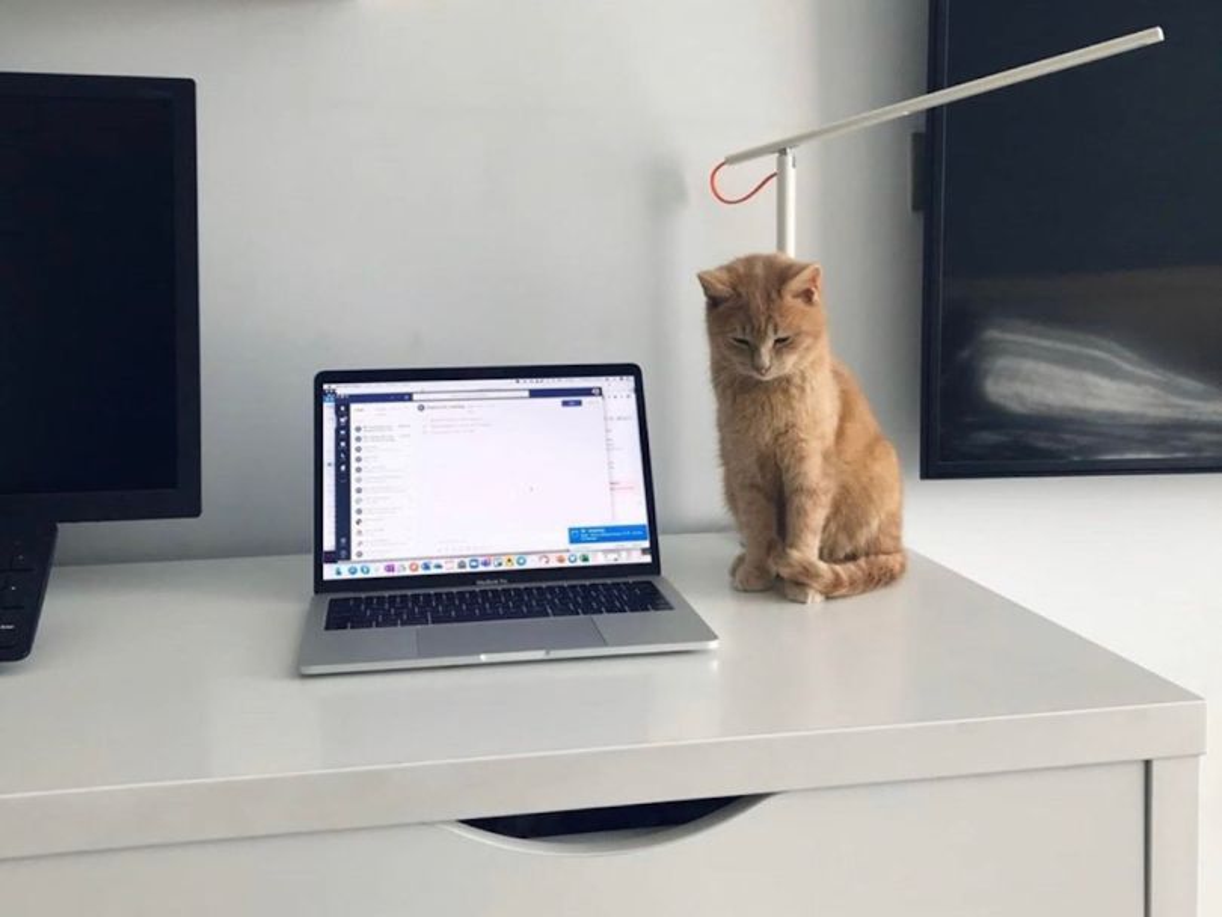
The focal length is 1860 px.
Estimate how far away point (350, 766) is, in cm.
125.5
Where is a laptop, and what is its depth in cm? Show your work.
Pixel: (486, 521)
Edges: (314, 512), (655, 533)
Apparent size = √((655 − 314)² + (533 − 512)²) = 342 px
True size ≈ 29.5 cm
Distance = focal length × true size ÷ apparent size = 1860 × 29.5 ÷ 342 = 160.4 cm
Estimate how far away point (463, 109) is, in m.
1.784
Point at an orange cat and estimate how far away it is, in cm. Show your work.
Pixel: (797, 439)
Edges: (749, 255), (839, 593)
Apparent size = √((839 − 749)² + (593 − 255)²) = 350 px
True size ≈ 30.0 cm
Distance = focal length × true size ÷ apparent size = 1860 × 30.0 ÷ 350 = 159.4 cm
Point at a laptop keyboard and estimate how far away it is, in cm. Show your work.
Pixel: (495, 604)
Edges: (329, 613), (661, 594)
Apparent size = √((661 − 329)² + (613 − 594)²) = 333 px
True size ≈ 27.6 cm
Distance = focal length × true size ÷ apparent size = 1860 × 27.6 ÷ 333 = 154.2 cm
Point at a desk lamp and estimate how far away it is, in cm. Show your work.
Pixel: (899, 110)
Edges: (718, 196), (1157, 29)
Apparent size = √((1157 − 718)² + (196 − 29)²) = 470 px
True size ≈ 39.6 cm
Distance = focal length × true size ÷ apparent size = 1860 × 39.6 ÷ 470 = 156.7 cm
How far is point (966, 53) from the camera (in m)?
1.795
